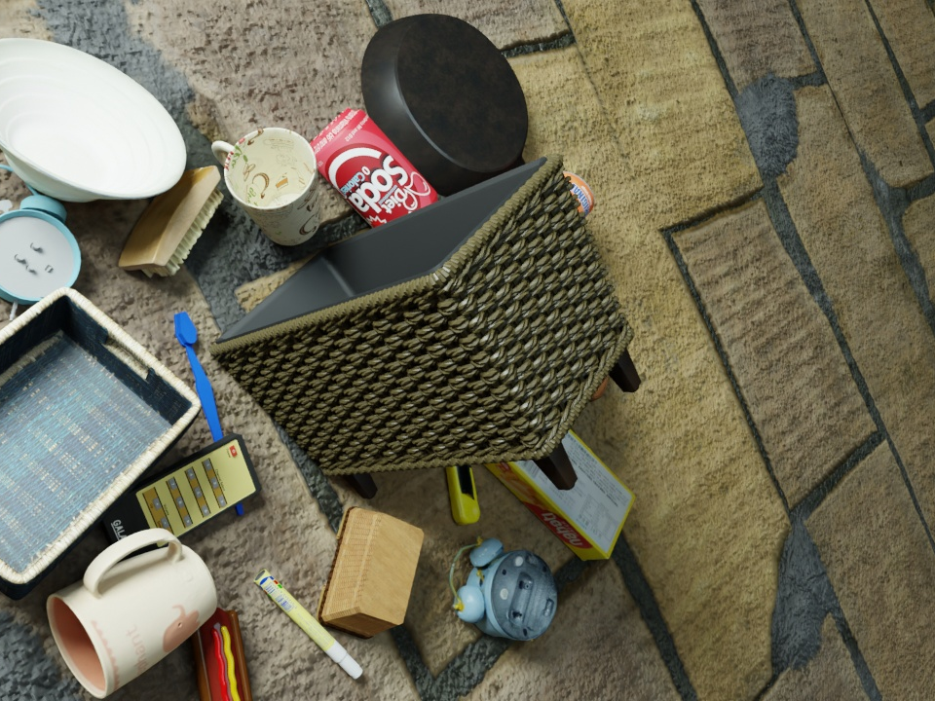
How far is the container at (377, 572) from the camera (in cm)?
81.8
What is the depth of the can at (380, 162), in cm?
92.0
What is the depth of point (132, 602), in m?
0.63
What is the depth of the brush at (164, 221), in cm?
79.1
